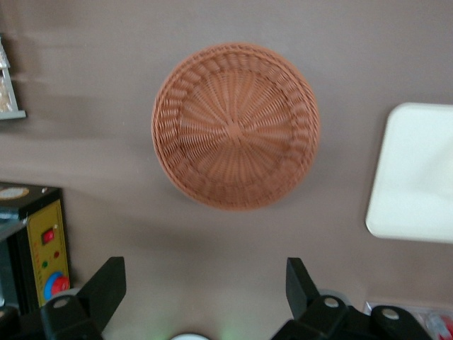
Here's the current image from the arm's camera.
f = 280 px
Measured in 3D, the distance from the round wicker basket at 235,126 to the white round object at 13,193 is 445 millimetres.
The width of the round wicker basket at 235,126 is 290 millimetres.
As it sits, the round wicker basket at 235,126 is 55 millimetres tall.
